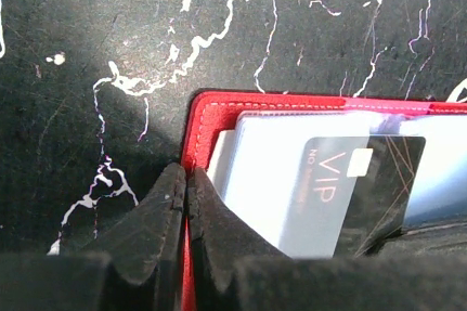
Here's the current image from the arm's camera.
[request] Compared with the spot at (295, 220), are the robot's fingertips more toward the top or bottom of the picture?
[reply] The robot's fingertips are nearer the top of the picture than the spot at (295, 220).
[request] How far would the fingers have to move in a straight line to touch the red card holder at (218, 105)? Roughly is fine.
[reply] It's 1 inch.
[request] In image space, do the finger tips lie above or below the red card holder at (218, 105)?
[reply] In the camera image, the finger tips are below the red card holder at (218, 105).
